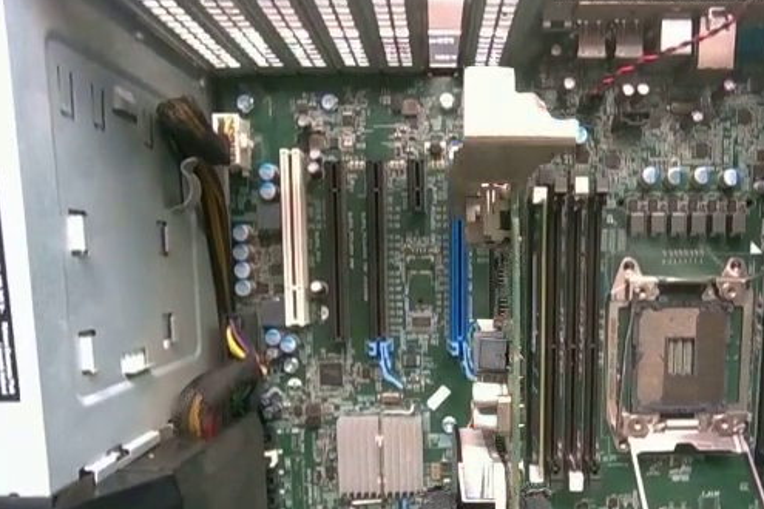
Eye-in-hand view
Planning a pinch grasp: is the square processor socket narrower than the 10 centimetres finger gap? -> yep
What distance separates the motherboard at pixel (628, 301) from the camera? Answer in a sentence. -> The camera depth at the motherboard at pixel (628, 301) is 31.5 centimetres.
